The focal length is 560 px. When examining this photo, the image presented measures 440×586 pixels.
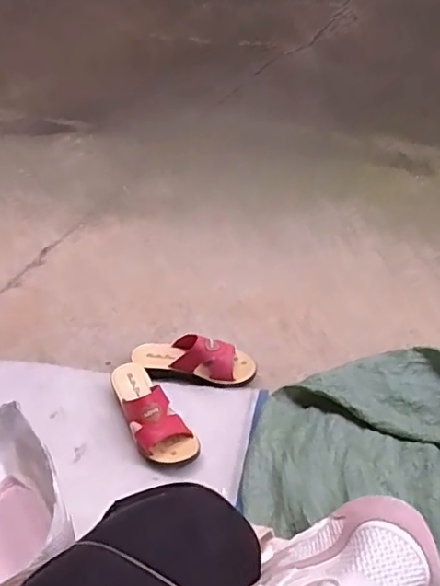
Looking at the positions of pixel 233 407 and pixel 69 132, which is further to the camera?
pixel 69 132

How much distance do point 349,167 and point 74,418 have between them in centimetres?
103.3

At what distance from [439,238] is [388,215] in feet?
0.451

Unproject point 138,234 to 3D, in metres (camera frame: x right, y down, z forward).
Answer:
(-0.209, -0.151, 1.434)

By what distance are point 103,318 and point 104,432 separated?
0.290 m

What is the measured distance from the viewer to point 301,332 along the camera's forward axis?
111.3 centimetres

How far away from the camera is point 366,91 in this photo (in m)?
1.968

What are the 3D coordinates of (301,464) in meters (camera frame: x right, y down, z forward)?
(0.126, 0.265, 0.873)

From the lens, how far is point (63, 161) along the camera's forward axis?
186.8cm

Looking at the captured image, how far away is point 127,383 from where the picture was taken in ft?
3.279

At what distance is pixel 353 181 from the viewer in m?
1.541

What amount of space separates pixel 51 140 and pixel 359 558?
192.4cm

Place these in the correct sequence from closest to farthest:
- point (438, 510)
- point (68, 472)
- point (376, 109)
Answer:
point (438, 510) < point (68, 472) < point (376, 109)

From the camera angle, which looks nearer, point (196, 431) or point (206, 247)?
point (196, 431)

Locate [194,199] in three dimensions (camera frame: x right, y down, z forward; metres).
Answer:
(-0.067, -0.248, 1.486)

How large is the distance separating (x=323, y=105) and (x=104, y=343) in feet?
4.056

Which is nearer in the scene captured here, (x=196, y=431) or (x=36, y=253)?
(x=196, y=431)

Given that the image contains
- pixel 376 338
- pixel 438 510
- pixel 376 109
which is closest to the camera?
pixel 438 510

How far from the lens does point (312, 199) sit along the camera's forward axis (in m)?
1.452

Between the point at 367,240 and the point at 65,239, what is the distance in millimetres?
757

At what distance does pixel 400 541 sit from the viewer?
346 millimetres

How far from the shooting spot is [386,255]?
1323 mm

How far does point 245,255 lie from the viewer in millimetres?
1294
